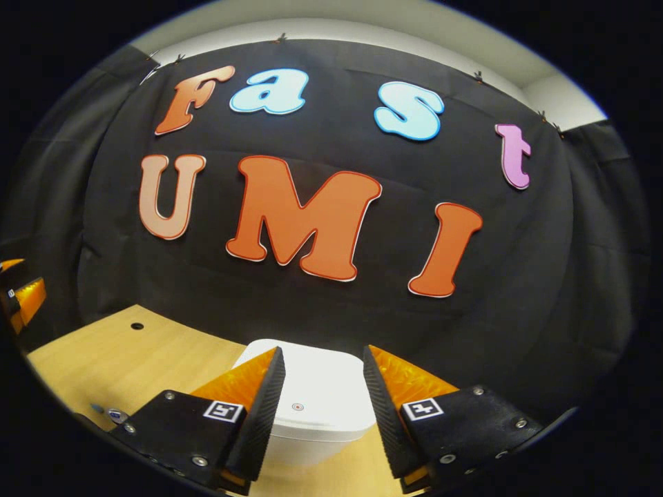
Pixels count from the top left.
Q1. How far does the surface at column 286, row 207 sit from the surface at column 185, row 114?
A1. 0.522 m

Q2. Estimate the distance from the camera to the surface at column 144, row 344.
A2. 0.440 m

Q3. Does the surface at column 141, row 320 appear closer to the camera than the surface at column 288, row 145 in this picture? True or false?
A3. false

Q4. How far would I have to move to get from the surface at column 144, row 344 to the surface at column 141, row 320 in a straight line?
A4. 0.171 m

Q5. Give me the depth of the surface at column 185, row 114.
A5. 0.458 m

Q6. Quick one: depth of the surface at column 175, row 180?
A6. 0.508 m

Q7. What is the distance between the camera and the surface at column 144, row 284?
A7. 0.613 m

